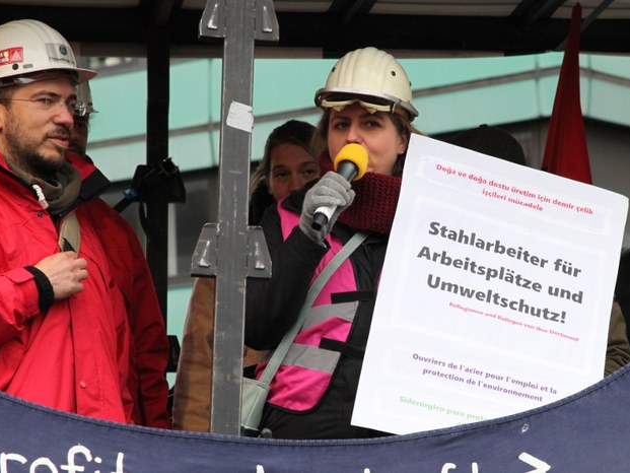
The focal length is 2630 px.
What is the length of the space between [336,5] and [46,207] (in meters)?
3.54

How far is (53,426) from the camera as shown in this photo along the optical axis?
22.1ft

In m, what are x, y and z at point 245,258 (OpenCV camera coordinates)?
(-0.19, 0.06, 7.03)

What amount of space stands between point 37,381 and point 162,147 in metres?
4.14

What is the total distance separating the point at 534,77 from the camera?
101ft

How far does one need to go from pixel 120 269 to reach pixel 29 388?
1.26 m

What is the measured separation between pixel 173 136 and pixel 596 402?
2878 cm

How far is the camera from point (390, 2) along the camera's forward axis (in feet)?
37.3

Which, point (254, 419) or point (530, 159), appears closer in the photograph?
point (254, 419)

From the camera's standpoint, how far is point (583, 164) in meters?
11.2

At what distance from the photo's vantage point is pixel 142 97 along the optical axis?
34634 mm

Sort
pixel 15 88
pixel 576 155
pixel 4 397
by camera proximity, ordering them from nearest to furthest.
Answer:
pixel 4 397
pixel 15 88
pixel 576 155

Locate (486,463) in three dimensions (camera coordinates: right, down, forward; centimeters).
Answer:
(46, 60, 698)

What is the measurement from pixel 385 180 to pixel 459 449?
3.60ft

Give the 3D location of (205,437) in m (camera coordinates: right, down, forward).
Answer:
(-0.28, 0.52, 6.81)

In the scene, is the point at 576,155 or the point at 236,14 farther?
the point at 576,155

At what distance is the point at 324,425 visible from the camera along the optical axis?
7356mm

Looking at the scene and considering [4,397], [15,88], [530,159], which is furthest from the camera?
[530,159]

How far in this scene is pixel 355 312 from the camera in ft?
24.8

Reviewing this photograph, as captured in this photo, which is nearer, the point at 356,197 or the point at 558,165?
the point at 356,197

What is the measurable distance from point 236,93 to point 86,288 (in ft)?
3.71

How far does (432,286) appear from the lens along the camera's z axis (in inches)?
295

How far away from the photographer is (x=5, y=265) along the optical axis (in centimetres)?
774
